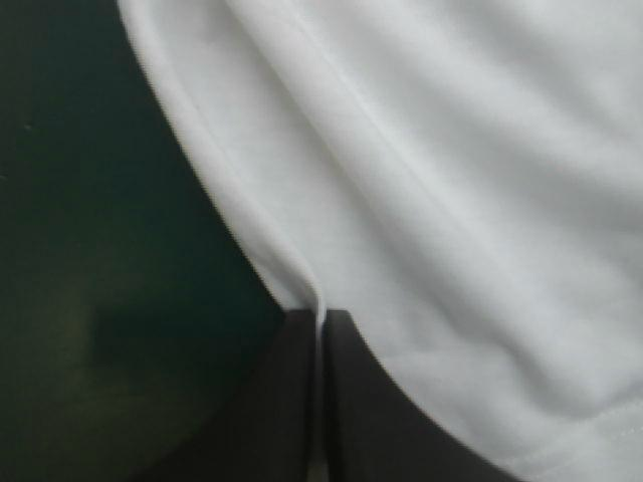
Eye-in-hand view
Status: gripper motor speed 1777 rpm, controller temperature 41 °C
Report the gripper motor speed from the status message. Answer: 1777 rpm
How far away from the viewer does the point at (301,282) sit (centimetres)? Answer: Around 11.8 centimetres.
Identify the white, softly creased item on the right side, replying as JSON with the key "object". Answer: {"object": "cloth"}
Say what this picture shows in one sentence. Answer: A close-up of folded white fabric lying against a dark green surface, with dark gripper fingers at the bottom edge.
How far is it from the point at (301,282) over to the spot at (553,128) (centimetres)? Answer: Around 7.2 centimetres.
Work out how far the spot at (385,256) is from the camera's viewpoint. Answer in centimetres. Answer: Around 12.1 centimetres.
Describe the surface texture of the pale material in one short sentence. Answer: It is soft and smooth-looking, with long diagonal folds.
